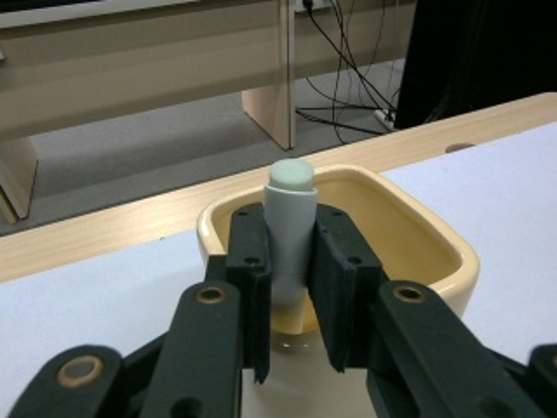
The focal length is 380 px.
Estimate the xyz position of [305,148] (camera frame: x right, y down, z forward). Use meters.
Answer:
(0.125, -0.284, 1.805)

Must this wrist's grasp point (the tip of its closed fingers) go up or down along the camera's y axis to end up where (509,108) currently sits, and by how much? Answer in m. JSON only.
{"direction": "up", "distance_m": 0.145}

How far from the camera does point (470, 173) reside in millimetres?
373

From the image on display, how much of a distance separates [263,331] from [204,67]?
1517 millimetres

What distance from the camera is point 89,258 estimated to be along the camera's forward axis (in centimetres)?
29.6

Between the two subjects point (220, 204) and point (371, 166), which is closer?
point (220, 204)

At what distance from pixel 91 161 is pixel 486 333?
1935 millimetres

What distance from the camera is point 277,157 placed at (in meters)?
1.788

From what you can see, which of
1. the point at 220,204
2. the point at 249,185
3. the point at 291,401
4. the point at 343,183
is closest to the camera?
the point at 291,401

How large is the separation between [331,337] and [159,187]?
1.627 m

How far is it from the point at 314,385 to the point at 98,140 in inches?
86.50

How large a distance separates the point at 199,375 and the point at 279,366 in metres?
0.047

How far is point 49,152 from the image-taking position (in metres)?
1.918

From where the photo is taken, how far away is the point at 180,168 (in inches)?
68.55

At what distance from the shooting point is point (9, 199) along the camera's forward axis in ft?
4.534

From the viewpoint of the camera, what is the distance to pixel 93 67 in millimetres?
1291

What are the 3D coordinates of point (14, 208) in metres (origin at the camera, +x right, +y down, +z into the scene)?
(-1.032, -0.003, 1.408)

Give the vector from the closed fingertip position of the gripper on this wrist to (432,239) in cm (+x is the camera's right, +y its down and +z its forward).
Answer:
(5.3, 0.3, 2.6)

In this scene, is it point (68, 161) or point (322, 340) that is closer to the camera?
point (322, 340)

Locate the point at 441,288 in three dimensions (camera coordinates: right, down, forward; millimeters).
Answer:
(49, 24, 118)

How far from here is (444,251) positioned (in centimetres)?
13.5

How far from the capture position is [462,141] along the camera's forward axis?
0.466 m

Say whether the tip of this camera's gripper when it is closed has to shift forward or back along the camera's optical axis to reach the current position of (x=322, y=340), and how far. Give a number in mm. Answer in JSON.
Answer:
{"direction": "back", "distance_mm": 26}

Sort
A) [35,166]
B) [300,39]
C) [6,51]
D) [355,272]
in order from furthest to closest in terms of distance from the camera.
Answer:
[35,166], [300,39], [6,51], [355,272]

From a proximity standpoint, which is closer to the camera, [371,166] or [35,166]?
[371,166]

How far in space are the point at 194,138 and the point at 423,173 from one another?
1.737 meters

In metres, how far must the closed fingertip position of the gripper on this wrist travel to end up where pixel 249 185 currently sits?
0.302
